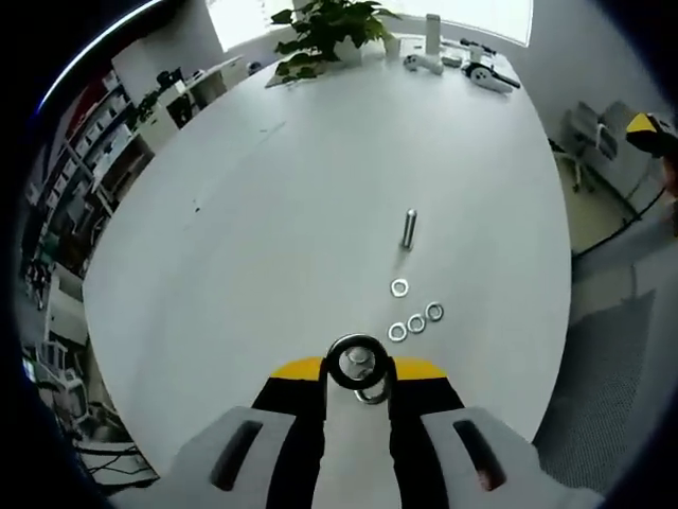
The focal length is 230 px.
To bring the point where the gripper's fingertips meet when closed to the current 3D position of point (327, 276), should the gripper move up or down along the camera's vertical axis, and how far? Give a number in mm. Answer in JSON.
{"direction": "up", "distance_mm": 32}

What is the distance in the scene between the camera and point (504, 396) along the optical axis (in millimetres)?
158

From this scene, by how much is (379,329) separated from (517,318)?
154 mm

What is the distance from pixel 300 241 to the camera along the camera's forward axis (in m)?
0.263

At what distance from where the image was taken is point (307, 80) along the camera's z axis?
526mm

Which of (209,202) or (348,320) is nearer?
(348,320)

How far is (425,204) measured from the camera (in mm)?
265

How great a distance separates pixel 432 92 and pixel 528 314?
1.693 ft

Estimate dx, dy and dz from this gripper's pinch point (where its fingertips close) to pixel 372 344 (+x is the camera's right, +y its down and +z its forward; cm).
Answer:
(1.3, -0.1, 0.1)

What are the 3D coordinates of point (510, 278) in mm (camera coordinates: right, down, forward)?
(178, 22, 210)

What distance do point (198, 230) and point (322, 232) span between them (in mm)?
218

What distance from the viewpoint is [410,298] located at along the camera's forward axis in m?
0.218

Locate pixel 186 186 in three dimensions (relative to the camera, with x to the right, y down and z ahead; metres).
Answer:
(-0.358, -0.157, 0.364)

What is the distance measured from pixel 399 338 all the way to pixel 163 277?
36.9cm

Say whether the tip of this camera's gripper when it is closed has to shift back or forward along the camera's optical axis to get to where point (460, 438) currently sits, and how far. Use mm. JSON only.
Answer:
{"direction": "back", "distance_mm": 82}

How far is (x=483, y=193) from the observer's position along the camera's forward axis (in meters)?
0.263

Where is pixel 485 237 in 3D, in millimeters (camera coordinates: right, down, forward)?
(158, -27, 236)

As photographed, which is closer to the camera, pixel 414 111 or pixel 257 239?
pixel 257 239

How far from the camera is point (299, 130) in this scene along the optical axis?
373 mm

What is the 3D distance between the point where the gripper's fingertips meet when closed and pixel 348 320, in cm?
9.3

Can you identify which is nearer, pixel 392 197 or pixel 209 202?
pixel 392 197

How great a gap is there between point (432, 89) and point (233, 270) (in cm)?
58.8

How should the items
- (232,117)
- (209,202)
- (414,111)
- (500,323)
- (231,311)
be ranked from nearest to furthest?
1. (500,323)
2. (231,311)
3. (209,202)
4. (414,111)
5. (232,117)

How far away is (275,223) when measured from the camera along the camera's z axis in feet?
0.916

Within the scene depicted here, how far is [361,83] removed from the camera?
461 mm

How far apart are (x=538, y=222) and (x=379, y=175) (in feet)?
0.793

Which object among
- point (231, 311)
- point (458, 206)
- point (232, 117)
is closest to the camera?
point (231, 311)
